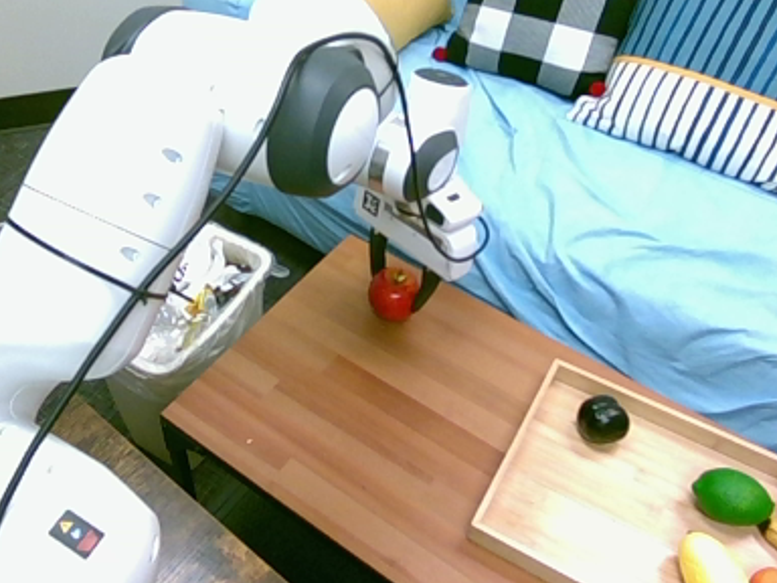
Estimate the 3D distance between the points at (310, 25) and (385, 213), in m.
0.531
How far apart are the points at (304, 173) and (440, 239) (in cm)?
53.8
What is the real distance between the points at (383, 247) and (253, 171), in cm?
61.6
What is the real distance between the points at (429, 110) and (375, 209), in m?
0.227
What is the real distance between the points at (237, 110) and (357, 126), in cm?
8.2
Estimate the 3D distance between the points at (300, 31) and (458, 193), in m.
0.483
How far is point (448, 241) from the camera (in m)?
1.020
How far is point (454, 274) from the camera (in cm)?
104.4
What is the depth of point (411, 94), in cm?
95.1
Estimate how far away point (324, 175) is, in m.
0.546
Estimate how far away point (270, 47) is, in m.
0.551
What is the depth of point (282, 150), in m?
0.539
